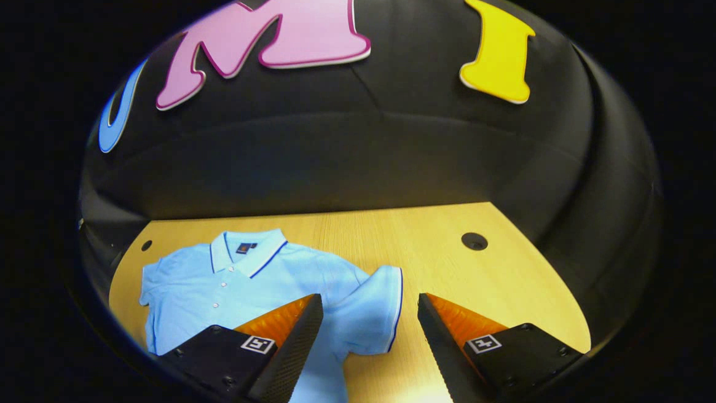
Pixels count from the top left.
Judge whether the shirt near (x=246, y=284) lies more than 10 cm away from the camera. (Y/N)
Y

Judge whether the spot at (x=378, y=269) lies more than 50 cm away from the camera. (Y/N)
N

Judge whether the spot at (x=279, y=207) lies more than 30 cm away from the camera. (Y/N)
Y

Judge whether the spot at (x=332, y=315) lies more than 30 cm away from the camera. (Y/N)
N

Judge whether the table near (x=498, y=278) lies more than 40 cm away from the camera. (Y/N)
N

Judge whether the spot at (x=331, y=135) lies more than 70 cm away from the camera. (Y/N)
N

